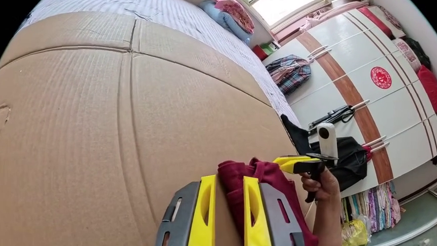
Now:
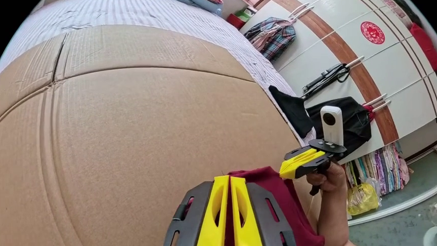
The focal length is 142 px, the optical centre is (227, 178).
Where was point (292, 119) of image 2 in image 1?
[297, 146]
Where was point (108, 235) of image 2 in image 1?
[157, 166]
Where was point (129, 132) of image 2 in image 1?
[187, 109]
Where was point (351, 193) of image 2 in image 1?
[341, 228]
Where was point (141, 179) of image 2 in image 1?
[192, 140]
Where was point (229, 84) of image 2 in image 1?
[253, 103]
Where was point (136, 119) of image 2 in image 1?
[192, 103]
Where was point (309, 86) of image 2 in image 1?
[315, 123]
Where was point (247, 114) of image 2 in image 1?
[263, 128]
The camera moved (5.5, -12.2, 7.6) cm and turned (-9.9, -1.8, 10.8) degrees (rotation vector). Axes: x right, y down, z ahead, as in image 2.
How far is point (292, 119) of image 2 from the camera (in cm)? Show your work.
Match in image 1: (297, 146)
Lens distortion: too large to triangulate
Depth by eye ≈ 83.7 cm
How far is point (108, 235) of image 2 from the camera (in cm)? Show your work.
Match in image 1: (157, 166)
Lens distortion: too large to triangulate
Depth by eye ≈ 15.5 cm
